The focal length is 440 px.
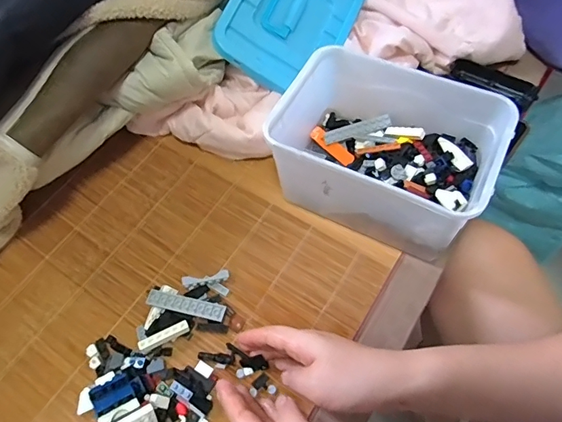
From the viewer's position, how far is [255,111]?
52.0 centimetres

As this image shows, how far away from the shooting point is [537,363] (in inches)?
12.68

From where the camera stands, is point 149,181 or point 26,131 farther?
point 149,181

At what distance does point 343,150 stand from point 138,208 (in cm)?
24.8

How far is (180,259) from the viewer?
48.0 cm

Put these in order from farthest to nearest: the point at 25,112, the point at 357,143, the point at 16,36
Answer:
the point at 357,143
the point at 25,112
the point at 16,36

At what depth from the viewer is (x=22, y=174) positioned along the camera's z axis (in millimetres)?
435

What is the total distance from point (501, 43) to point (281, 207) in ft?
1.135

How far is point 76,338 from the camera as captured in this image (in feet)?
1.468

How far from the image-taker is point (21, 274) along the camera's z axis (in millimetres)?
488

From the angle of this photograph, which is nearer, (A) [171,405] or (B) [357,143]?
(A) [171,405]

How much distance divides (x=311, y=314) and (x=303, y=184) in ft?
0.437

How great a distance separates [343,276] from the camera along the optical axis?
45.6 cm

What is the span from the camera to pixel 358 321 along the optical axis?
0.431m

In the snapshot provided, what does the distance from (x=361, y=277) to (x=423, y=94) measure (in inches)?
7.94

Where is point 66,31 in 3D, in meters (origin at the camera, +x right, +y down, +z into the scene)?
(-0.212, -0.177, 0.439)

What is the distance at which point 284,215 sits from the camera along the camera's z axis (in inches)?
19.58

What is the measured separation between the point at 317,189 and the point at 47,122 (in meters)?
0.273

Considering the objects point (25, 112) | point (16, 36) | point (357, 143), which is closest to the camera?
point (16, 36)

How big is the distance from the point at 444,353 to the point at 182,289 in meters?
0.261

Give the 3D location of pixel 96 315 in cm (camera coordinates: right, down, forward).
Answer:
(-18.9, 10.7, 45.8)

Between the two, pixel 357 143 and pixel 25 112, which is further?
pixel 357 143

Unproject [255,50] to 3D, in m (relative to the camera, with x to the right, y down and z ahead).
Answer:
(-0.030, -0.192, 0.521)
